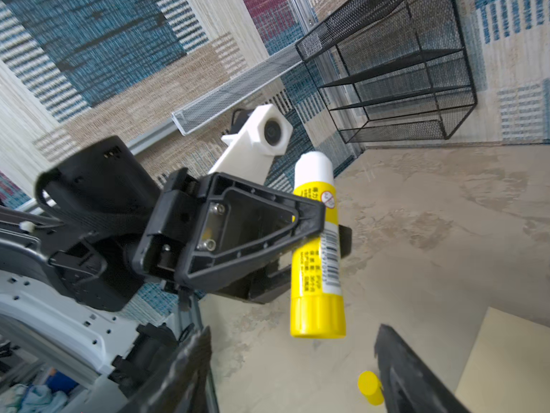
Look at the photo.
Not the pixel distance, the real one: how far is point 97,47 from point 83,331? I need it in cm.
approx. 55 cm
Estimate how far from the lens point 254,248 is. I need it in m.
approx. 0.13 m
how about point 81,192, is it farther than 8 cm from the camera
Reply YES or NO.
YES
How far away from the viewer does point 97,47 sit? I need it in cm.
approx. 57 cm
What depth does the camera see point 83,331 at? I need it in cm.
approx. 36 cm
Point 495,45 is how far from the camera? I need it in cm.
approx. 42 cm
